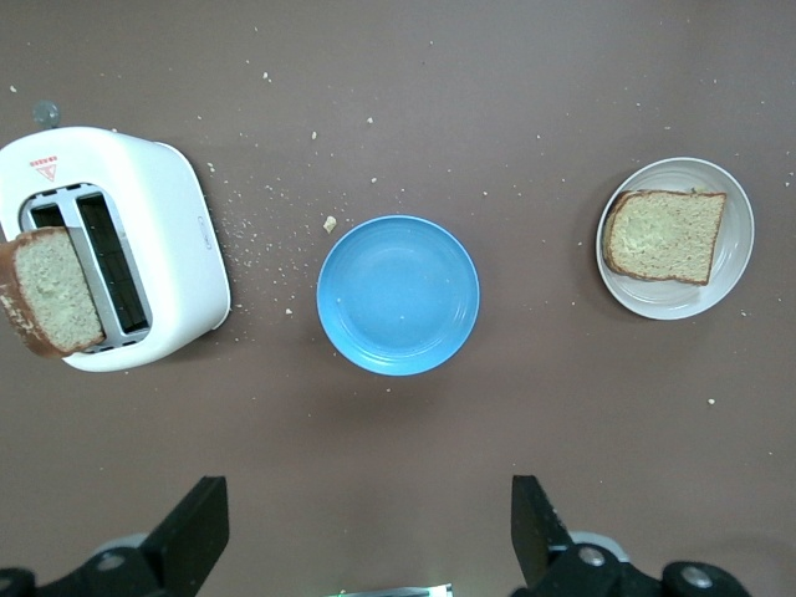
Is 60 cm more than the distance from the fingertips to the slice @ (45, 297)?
Yes.
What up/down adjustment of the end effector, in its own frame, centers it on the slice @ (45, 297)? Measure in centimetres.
up 4.8
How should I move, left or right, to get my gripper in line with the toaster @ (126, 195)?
left
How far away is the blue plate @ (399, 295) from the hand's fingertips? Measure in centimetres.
44.6
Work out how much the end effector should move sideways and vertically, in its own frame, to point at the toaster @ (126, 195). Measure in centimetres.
left 23.3 / up 13.4
